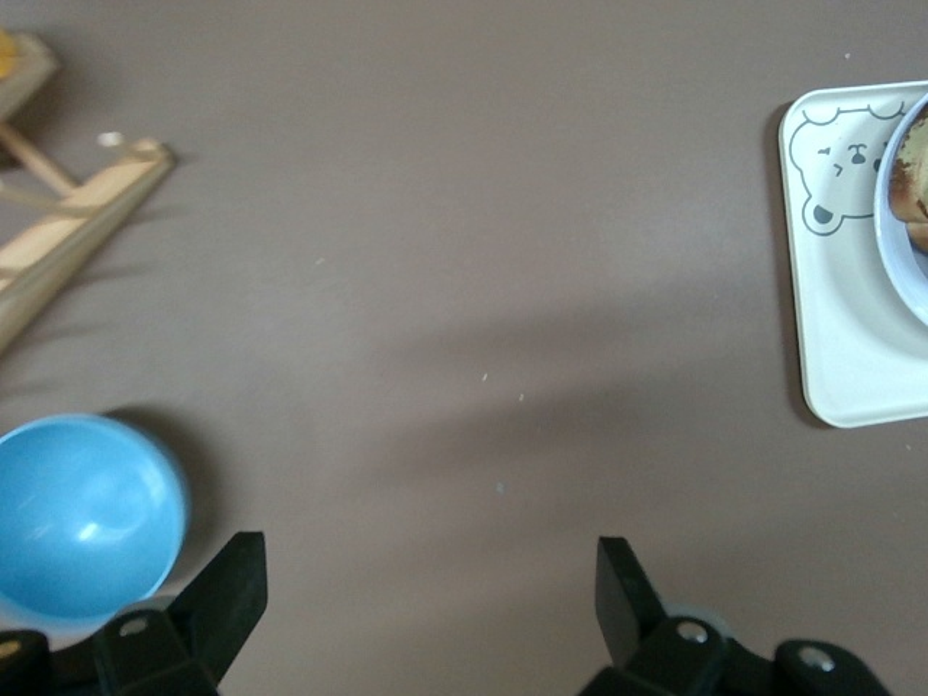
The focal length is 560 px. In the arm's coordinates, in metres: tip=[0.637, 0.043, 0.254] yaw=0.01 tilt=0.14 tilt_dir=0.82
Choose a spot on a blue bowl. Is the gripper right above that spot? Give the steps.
Blue bowl: pixel (94, 508)
Going straight down, the gripper lands at: (423, 441)
Offset right in the picture: about -0.229 m
Offset up in the picture: about -0.039 m
Picture right, in the arm's axes = (cos(yaw), sin(yaw)) = (cos(0.01), sin(0.01)) = (1.000, 0.010)
Picture up, in the arm's axes = (-sin(yaw), cos(yaw)) = (-0.010, 1.000)
Move = offset right * picture right + offset up * picture up = -0.229 * (1.000, 0.010) + (-0.039) * (-0.010, 1.000) = (-0.229, -0.041) m
New position = tip + move = (0.637, 0.043) + (-0.229, -0.041) = (0.408, 0.002) m
Distance to move = sqrt((-0.229)^2 + (-0.041)^2) = 0.233 m
Lined up (within 0.02 m)? 0.233 >= 0.02, so no
